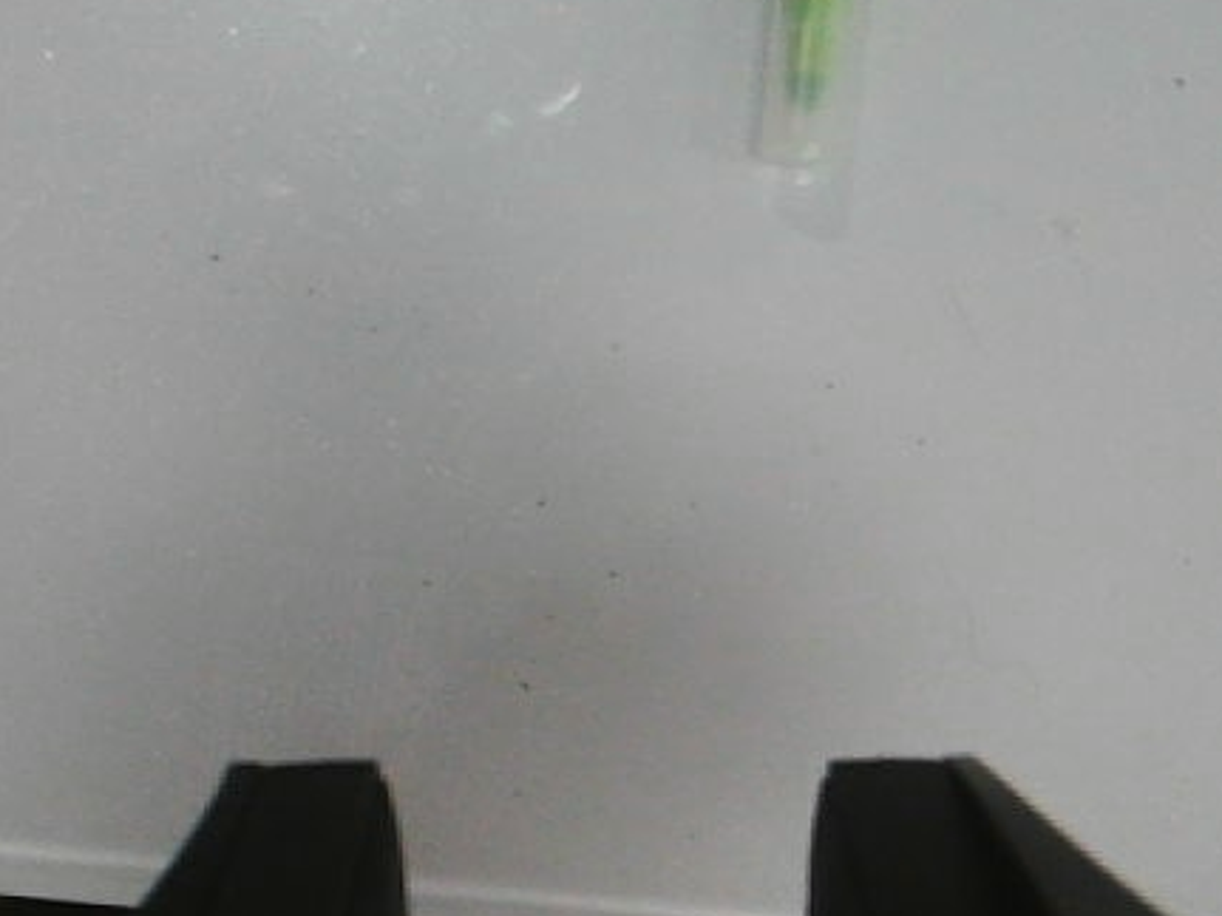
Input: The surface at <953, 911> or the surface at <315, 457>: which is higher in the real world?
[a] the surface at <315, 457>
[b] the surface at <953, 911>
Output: [b] the surface at <953, 911>
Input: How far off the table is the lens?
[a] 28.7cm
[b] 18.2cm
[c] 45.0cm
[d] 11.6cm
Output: [a] 28.7cm
